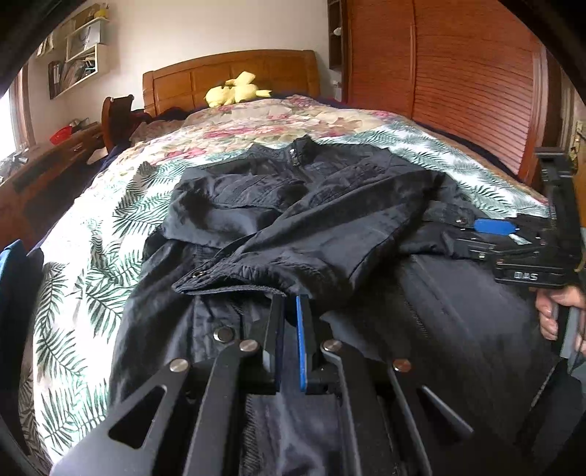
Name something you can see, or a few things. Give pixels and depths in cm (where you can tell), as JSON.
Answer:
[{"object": "wooden headboard", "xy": [234, 73], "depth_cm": 134.6}, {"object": "yellow plush toy", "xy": [234, 92], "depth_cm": 130.7}, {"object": "large black jacket", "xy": [293, 205]}, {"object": "sleeve cuff", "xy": [227, 280], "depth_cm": 15.9}, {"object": "wooden wardrobe", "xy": [458, 73]}]

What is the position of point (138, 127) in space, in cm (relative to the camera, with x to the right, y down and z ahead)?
(-98.1, -74.5, 106.0)

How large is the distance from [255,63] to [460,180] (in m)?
1.731

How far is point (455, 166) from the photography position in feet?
1.460

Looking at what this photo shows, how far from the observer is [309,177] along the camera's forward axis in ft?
1.301

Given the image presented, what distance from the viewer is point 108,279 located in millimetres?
208

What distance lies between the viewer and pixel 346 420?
0.049 meters

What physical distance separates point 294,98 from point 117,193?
4.688ft

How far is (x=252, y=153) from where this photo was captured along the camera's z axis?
1.627 ft

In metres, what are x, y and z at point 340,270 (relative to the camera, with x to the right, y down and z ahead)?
(0.038, 0.021, 0.171)

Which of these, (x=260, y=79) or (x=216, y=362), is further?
(x=260, y=79)

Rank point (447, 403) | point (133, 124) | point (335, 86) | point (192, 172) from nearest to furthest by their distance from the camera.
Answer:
1. point (447, 403)
2. point (192, 172)
3. point (133, 124)
4. point (335, 86)

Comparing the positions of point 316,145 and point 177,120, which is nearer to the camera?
point 316,145

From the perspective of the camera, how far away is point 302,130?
2.554 feet

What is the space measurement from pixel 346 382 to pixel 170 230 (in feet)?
0.875

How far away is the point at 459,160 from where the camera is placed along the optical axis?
1.506 feet

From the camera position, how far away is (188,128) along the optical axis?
105.1 cm

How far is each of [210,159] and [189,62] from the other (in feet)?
4.851
